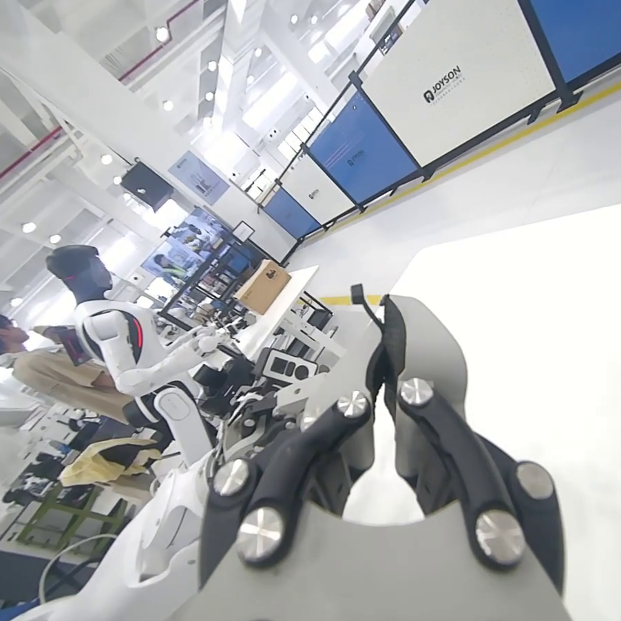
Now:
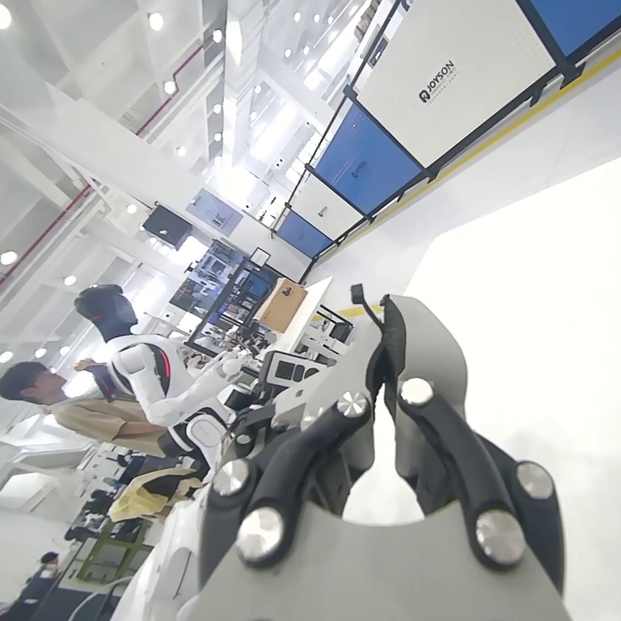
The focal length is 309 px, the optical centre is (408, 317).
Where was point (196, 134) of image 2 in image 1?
[186, 90]
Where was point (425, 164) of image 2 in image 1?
[421, 163]
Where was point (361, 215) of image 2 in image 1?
[353, 204]
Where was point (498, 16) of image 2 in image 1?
[510, 31]
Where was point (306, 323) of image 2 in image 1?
[287, 308]
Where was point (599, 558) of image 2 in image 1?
hidden
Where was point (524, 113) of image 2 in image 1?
[521, 129]
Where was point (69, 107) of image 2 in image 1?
[46, 39]
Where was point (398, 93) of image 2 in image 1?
[404, 88]
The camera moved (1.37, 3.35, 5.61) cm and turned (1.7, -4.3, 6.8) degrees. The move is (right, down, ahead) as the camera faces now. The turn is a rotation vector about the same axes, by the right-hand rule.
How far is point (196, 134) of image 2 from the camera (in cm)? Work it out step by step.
Same point in image 1: (186, 90)
Lens distortion: small
Without the rotation = (186, 90) rotated by (-1.7, 4.3, -6.8) degrees = (201, 139)
Shift in x = 201 - 196 = 5 px, too small to triangulate
Depth ≈ 440.5 cm
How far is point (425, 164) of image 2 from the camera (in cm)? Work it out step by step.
Same point in image 1: (421, 163)
Lens distortion: small
Without the rotation = (421, 163) rotated by (-1.7, 4.3, -6.8) degrees = (426, 172)
Shift in y = 172 - 164 = 8 px, too small to triangulate
Depth ≈ 298.2 cm
